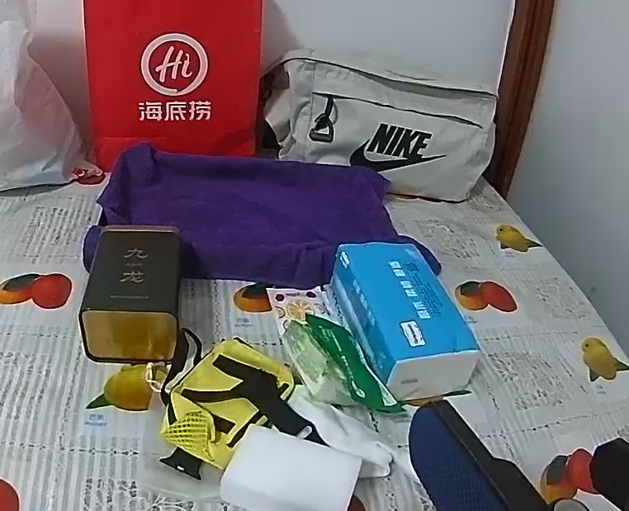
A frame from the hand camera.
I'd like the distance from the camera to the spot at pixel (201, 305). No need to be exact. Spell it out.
Four hundred eighty-two millimetres

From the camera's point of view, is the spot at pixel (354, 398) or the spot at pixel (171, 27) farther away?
The spot at pixel (171, 27)

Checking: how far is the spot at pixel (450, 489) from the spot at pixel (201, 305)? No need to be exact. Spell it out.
Four hundred nine millimetres

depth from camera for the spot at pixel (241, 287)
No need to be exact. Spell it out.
Five hundred twelve millimetres

